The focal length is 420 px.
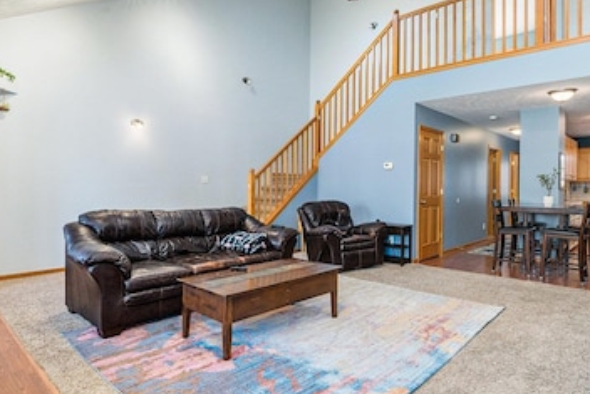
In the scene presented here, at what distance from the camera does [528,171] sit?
6264 mm

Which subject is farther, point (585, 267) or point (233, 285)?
point (585, 267)

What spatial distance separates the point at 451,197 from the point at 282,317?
4.91 metres

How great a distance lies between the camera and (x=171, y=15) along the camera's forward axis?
6.76 m

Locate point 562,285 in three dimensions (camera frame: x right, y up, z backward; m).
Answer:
(3.20, -1.06, -5.01)

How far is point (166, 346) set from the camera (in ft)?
10.3

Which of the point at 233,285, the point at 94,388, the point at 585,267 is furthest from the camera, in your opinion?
the point at 585,267

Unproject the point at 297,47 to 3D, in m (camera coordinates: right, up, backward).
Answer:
(0.06, 3.11, -8.76)

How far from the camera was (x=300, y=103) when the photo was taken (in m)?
8.78

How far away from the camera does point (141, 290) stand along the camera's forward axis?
11.5 feet

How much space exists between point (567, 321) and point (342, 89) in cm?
531

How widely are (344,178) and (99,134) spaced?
3927 millimetres

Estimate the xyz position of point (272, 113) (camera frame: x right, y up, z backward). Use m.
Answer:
(-0.43, 1.63, -8.21)

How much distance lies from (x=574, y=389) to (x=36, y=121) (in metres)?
6.22

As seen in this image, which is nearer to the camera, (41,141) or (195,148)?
(41,141)

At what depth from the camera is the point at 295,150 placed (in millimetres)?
8095

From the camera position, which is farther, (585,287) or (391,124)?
(391,124)

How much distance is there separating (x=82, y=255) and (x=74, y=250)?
23 centimetres

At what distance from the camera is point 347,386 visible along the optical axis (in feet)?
8.21

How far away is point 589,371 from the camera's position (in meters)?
2.71

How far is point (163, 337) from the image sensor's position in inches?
131

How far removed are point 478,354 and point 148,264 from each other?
2.87 meters

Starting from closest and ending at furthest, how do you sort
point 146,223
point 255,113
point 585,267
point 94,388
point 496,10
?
point 94,388 < point 146,223 < point 585,267 < point 496,10 < point 255,113
